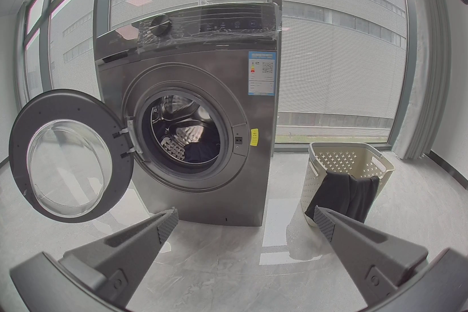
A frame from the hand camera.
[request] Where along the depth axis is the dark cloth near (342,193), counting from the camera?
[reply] About 44.0 centimeters
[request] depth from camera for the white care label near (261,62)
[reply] About 33.5 centimeters
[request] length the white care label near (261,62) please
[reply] About 10.9 centimeters
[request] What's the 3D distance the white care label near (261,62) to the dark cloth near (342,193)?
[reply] About 50.3 centimeters
